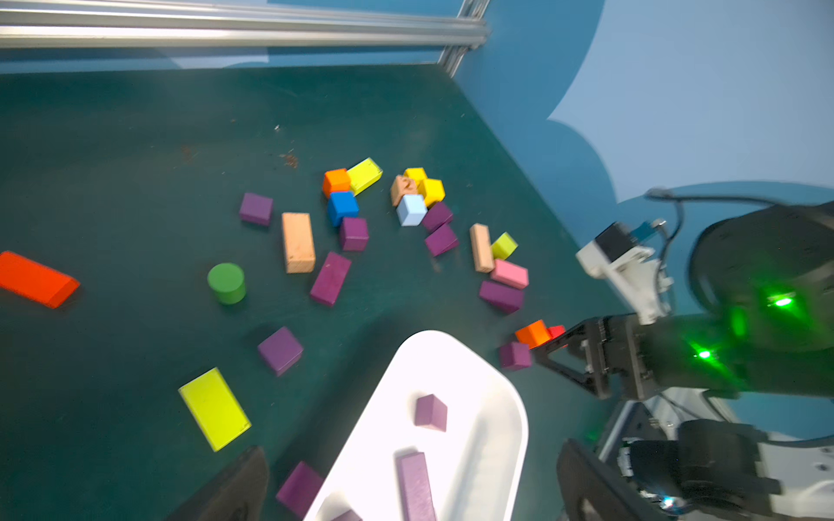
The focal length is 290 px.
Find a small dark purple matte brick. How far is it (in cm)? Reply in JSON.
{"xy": [354, 225], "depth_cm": 35.9}
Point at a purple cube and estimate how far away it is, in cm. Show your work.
Position in the image: (279, 350)
Opposite edges: (269, 336), (292, 364)
Span in the image = √((292 - 269)² + (364 - 336)²) = 36 px
Physical span ≈ 3.3 cm
Distance = focal length × physical span / span in the image = 290 × 3.3 / 36 = 26.6 cm
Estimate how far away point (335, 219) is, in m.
0.36
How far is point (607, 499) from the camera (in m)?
0.07
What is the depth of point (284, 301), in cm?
32.0
